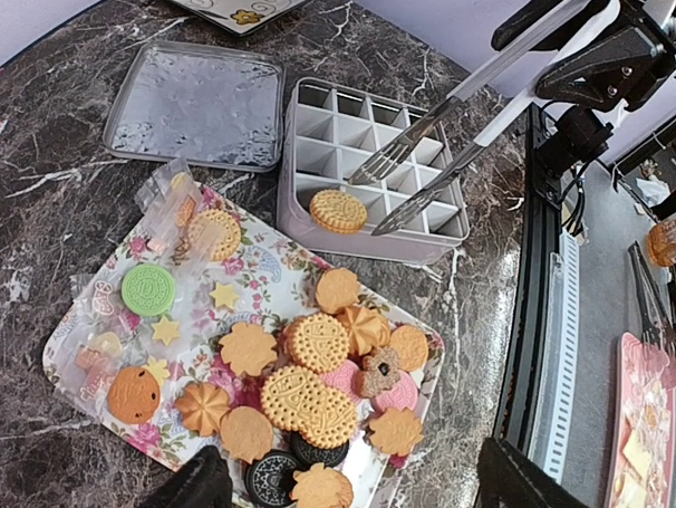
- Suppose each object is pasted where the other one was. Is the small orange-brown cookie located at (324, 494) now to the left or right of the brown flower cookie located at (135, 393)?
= left
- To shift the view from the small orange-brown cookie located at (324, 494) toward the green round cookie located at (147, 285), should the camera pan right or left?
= left
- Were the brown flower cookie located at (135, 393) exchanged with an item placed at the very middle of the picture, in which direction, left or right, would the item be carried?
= left
